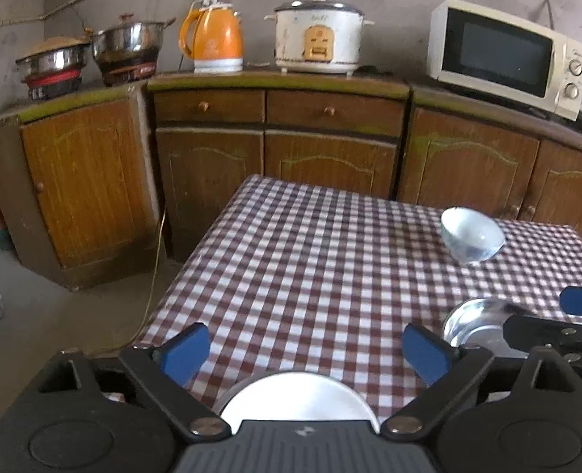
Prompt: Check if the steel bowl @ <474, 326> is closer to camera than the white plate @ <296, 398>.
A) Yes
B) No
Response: B

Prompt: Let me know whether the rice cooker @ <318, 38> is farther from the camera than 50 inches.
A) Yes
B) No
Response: B

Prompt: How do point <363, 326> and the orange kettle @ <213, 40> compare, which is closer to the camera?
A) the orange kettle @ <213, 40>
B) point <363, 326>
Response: B

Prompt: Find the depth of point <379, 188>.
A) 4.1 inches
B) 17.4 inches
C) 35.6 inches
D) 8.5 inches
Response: C

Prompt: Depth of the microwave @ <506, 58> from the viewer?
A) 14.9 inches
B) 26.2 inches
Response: B

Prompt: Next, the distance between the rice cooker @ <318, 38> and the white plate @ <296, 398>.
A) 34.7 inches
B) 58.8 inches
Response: A

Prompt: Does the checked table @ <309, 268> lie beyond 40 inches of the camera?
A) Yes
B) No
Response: B

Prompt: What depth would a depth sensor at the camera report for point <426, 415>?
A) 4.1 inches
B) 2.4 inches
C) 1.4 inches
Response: B

